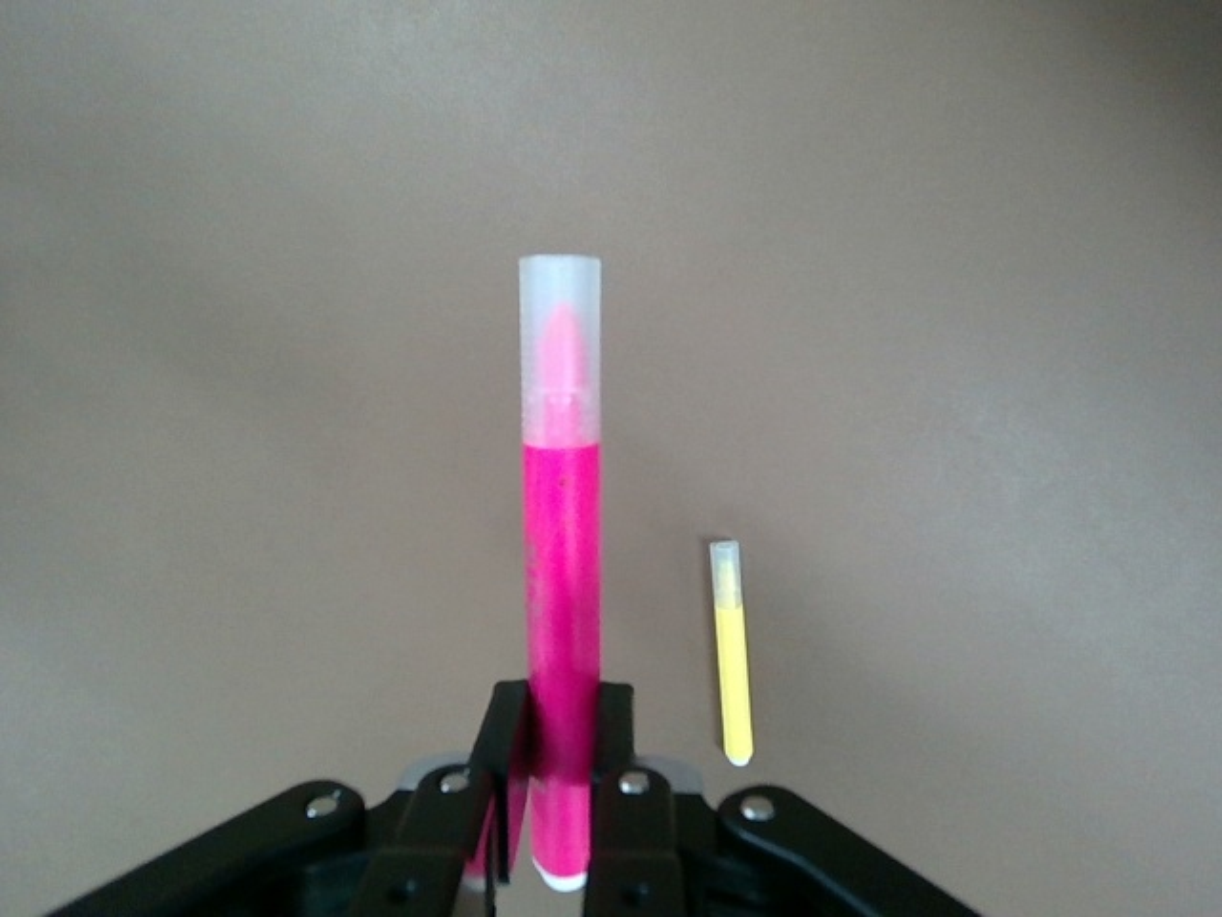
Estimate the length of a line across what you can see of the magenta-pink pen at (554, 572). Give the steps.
Real size ≈ 1.5 cm
Opposite edges: (525, 573), (600, 572)
Size in pixels = √((600 − 525)² + (573 − 572)²) = 75 px
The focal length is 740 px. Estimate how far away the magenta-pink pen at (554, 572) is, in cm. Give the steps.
Distance = focal length × real size / size in pixels = 740 × 1.5 / 75 = 14.8 cm
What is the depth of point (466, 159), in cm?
36.2
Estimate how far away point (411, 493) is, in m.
0.40
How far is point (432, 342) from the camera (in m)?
0.38
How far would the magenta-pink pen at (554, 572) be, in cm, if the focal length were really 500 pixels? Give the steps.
Distance = focal length × real size / size in pixels = 500 × 1.5 / 75 = 10.0 cm
